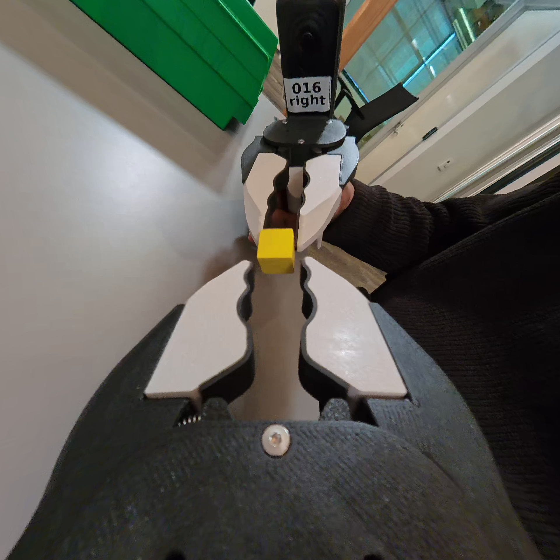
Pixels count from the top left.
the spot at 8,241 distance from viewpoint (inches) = 4.6
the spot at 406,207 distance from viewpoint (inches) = 13.4
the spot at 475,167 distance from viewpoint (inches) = 101.9
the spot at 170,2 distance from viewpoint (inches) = 9.3
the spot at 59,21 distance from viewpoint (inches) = 8.6
